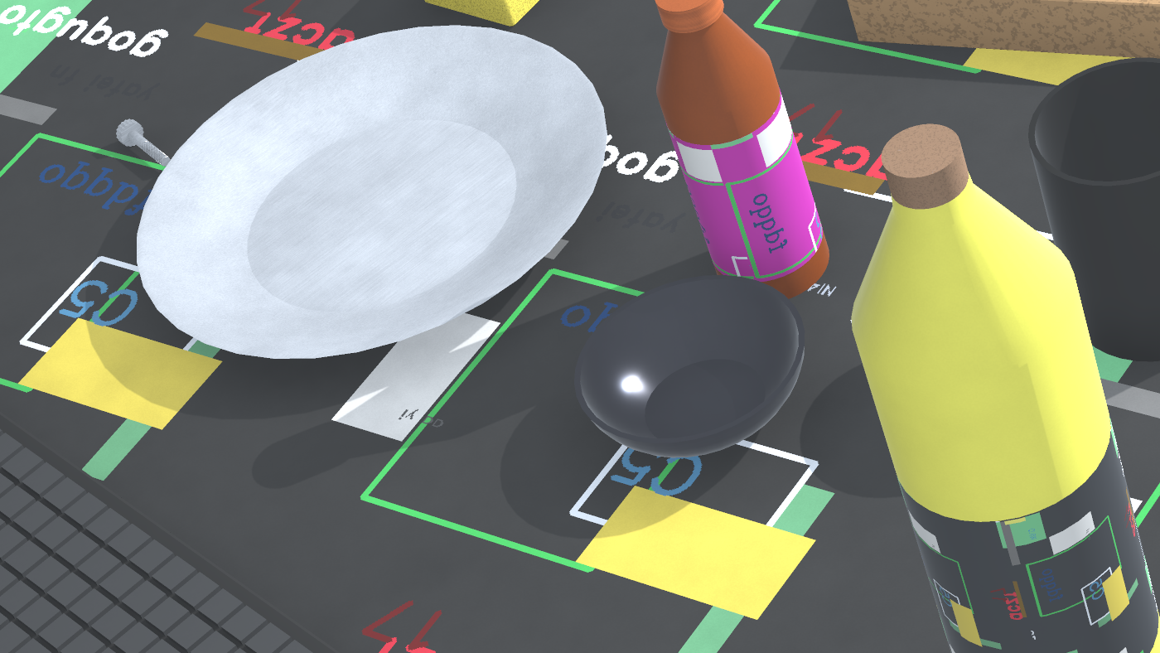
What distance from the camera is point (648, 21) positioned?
200.5 centimetres

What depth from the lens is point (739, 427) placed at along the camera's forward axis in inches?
67.23

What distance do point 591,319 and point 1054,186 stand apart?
0.28 m

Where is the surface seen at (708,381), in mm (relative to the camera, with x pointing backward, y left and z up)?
(-1777, -62, -26)

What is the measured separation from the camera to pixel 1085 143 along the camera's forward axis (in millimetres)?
1723

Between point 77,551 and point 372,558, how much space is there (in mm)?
149

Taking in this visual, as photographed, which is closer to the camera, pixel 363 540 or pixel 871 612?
pixel 871 612

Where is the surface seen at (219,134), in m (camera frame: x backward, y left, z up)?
(-2.001, 0.195, 0.104)

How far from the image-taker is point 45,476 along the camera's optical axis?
183.9 cm

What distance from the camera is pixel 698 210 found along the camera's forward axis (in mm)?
1791

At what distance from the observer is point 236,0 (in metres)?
2.12

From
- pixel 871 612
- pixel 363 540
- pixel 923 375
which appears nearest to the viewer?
pixel 923 375

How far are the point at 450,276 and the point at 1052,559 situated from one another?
0.51 metres

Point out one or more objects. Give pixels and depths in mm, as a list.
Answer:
- bottle [998,419]: 1411 mm
- bolt [135,137]: 2038 mm

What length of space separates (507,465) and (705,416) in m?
0.10

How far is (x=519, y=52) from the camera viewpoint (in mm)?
1979

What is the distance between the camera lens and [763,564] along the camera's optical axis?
1684 millimetres

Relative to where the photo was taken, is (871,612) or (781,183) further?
(781,183)
